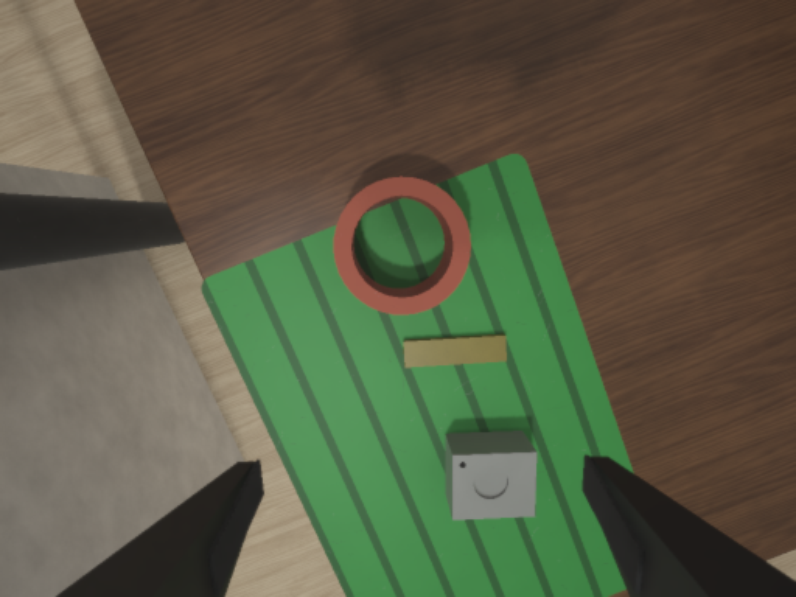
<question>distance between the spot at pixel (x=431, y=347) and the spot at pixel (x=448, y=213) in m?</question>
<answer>roughly 0.12 m</answer>
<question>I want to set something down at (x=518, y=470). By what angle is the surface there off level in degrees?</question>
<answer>roughly 0 deg</answer>
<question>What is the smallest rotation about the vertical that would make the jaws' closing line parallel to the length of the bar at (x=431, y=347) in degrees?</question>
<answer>roughly 1 deg</answer>
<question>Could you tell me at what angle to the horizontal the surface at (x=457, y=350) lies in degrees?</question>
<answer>roughly 0 deg</answer>
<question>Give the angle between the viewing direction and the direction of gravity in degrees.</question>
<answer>roughly 10 deg</answer>
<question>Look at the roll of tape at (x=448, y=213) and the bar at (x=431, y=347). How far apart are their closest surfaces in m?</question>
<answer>roughly 0.03 m</answer>
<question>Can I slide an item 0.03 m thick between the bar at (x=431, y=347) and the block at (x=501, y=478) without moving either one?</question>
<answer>yes</answer>
